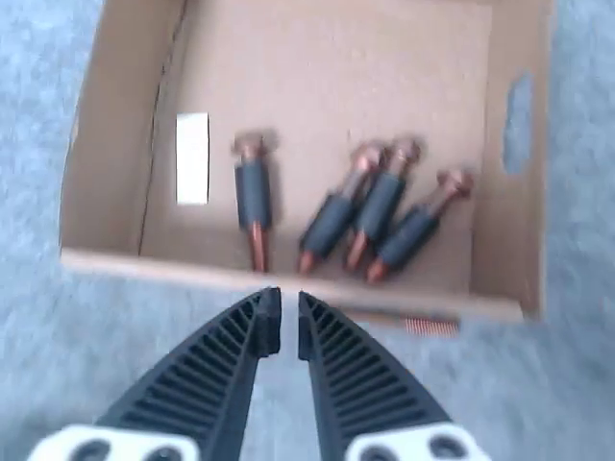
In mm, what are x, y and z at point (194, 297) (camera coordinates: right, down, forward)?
(-67, 36, 239)

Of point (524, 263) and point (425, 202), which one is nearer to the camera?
point (524, 263)

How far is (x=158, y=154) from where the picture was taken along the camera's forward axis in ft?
0.81

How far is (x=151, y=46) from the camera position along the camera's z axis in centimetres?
22.9

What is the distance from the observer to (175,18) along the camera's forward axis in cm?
24.9

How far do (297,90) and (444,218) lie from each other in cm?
11.1

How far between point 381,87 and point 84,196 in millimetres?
165

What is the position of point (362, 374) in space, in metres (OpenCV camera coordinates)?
(0.010, 0.031, 0.095)

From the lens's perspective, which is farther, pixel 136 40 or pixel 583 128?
pixel 583 128

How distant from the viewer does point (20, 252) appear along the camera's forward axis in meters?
0.25

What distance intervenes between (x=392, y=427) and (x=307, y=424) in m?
0.16

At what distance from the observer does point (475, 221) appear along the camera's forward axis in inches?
9.22

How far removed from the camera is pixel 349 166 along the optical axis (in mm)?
243

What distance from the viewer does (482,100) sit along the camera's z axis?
0.24 metres

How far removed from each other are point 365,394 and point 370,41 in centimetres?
21.8

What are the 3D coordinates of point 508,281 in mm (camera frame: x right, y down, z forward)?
(83, 22, 188)

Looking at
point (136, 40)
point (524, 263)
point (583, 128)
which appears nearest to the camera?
point (524, 263)

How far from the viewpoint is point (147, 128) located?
0.24 metres

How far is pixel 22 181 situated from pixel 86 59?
0.08 metres

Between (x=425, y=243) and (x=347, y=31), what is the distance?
0.13 metres

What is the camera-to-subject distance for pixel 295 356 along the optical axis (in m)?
0.23

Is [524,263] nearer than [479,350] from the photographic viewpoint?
Yes

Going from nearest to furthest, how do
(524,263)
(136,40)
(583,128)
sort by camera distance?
(524,263) → (136,40) → (583,128)
